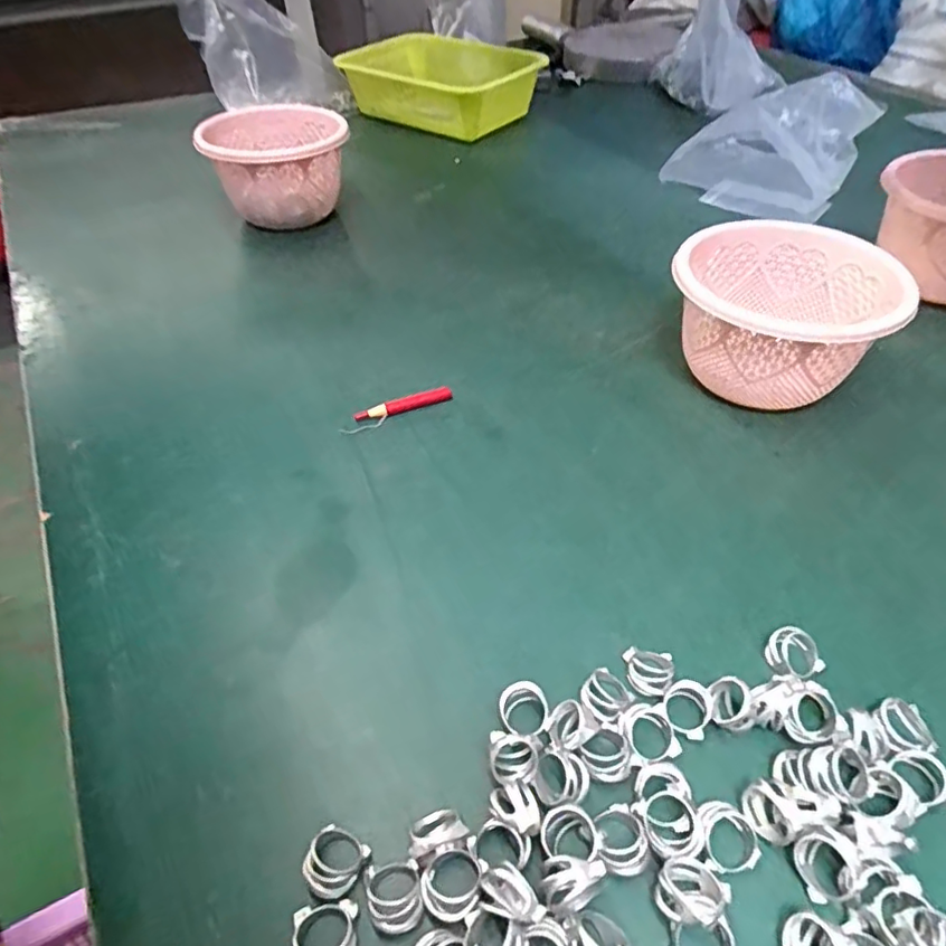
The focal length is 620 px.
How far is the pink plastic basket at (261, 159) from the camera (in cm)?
66.0
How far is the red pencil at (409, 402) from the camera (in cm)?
45.9
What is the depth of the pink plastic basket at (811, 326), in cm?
45.7
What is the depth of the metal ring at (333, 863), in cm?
25.1
